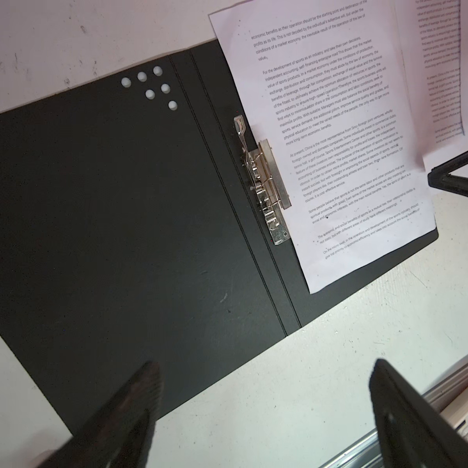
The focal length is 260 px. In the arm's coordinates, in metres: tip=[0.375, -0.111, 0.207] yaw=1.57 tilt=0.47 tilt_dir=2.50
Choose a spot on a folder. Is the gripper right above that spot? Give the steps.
Folder: pixel (88, 210)
Going straight down, the gripper lands at: (205, 263)
Gap right in the picture ≈ -0.105 m
Gap up in the picture ≈ 0.055 m
Picture right, in the arm's axes = (cos(yaw), sin(yaw)) = (cos(1.57), sin(1.57)) = (0.001, 1.000)
Picture up, in the arm's axes = (-sin(yaw), cos(yaw)) = (-1.000, 0.001)
Move = gap right × picture right + gap up × picture up = -0.105 × (0.001, 1.000) + 0.055 × (-1.000, 0.001) = (-0.055, -0.105) m
New position = tip + move = (0.375, -0.111) + (-0.055, -0.105) = (0.320, -0.216) m
Distance to move = √((-0.055)² + (-0.105)²) = 0.119 m
Lined up (within 0.02 m)? 0.119 ≥ 0.02, so no
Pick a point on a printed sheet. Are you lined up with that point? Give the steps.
Printed sheet: pixel (343, 153)
Going straight down, the gripper lands at: (205, 263)
Gap right in the picture ≈ 0.165 m
Gap up in the picture ≈ 0.114 m
Picture right, in the arm's axes = (cos(yaw), sin(yaw)) = (cos(1.57), sin(1.57)) = (0.001, 1.000)
Picture up, in the arm's axes = (-sin(yaw), cos(yaw)) = (-1.000, 0.001)
Move = gap right × picture right + gap up × picture up = 0.165 × (0.001, 1.000) + 0.114 × (-1.000, 0.001) = (-0.114, 0.165) m
New position = tip + move = (0.375, -0.111) + (-0.114, 0.165) = (0.261, 0.054) m
Distance to move = √((-0.114)² + 0.165²) = 0.201 m
Lined up (within 0.02 m)? 0.201 ≥ 0.02, so no
